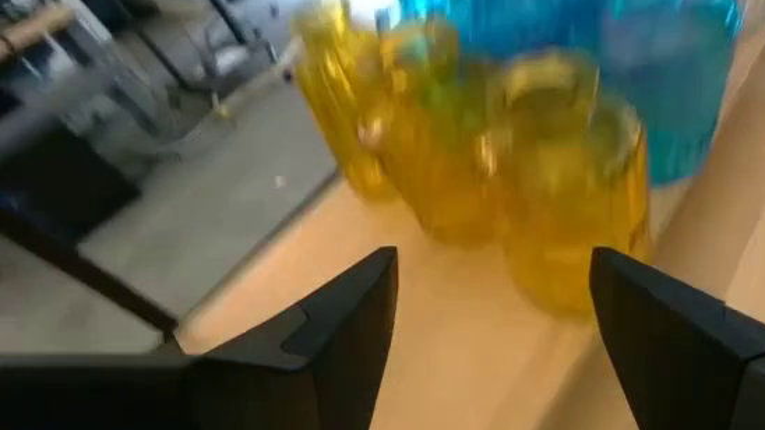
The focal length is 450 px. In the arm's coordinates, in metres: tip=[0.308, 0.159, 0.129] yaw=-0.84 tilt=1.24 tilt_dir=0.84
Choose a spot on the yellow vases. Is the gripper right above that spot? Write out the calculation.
Yellow vases: at (560, 196)
Going straight down, the gripper lands at: (554, 417)
Offset right in the picture ≈ 0.020 m
Offset up in the picture ≈ 0.042 m
Picture right, in the arm's axes = (cos(yaw), sin(yaw)) = (cos(-0.84), sin(-0.84)) = (0.667, -0.745)
Picture up, in the arm's axes = (-sin(yaw), cos(yaw)) = (0.745, 0.667)
Move = offset right × picture right + offset up × picture up = 0.020 × (0.667, -0.745) + 0.042 × (0.745, 0.667) = (0.045, 0.013) m
Target = tip + move = (0.308, 0.159) + (0.045, 0.013) = (0.353, 0.172) m
Length of the move = √(0.045² + 0.013²) = 0.047 m
Lined up (within 0.02 m)? 0.047 ≥ 0.02, so no
